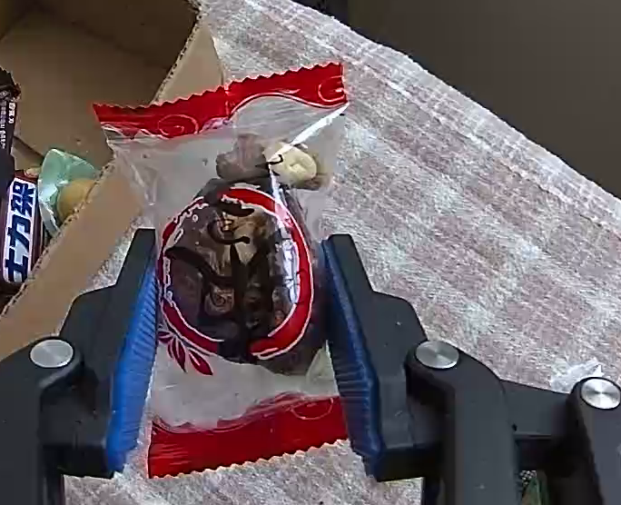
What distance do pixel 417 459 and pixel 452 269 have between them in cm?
18.1

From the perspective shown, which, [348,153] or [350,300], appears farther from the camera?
[348,153]

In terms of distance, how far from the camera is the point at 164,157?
0.115 meters

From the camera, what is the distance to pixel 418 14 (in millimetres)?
763

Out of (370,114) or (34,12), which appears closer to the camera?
(370,114)

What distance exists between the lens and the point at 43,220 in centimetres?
24.1

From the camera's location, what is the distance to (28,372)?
2.94 inches

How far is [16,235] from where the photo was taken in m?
0.237

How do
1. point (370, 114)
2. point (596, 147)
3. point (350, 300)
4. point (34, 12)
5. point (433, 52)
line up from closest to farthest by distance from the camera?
point (350, 300), point (370, 114), point (34, 12), point (596, 147), point (433, 52)

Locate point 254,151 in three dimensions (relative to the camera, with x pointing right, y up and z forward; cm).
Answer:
(-1.1, 2.0, 11.1)

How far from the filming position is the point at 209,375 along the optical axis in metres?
0.112

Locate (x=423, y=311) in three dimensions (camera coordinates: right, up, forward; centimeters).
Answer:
(5.0, -2.7, 24.6)

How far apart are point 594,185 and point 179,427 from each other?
0.771ft

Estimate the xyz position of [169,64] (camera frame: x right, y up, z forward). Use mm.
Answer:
(-75, 98, 277)

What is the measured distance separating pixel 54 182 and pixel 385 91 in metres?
0.170

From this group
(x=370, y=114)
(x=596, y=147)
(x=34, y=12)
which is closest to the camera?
(x=370, y=114)

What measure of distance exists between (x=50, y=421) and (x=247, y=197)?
56 millimetres

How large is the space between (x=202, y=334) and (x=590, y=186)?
22.7cm

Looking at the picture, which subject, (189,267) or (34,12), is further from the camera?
(34,12)

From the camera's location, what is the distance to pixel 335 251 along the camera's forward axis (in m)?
0.110

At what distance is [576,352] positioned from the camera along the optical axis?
235 mm

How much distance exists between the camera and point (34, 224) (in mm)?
240

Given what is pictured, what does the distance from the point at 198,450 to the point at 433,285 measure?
0.156 m
